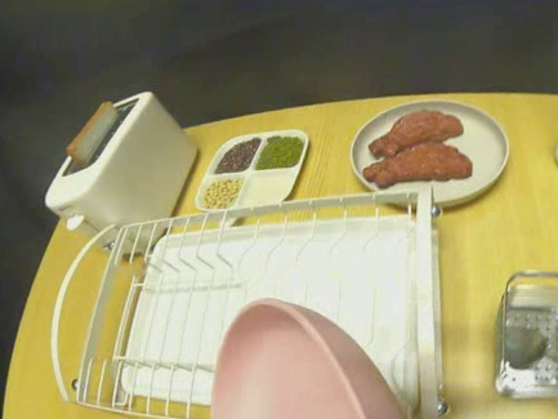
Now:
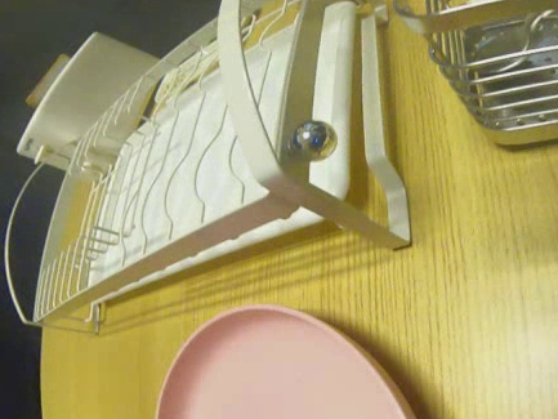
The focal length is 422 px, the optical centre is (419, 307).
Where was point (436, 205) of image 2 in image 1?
[461, 410]
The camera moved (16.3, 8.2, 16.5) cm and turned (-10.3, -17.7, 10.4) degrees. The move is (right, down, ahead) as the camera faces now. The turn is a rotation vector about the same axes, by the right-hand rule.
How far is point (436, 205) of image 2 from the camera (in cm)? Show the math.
In image 1: (461, 410)
Lens distortion: too large to triangulate
Estimated depth ≈ 20.3 cm
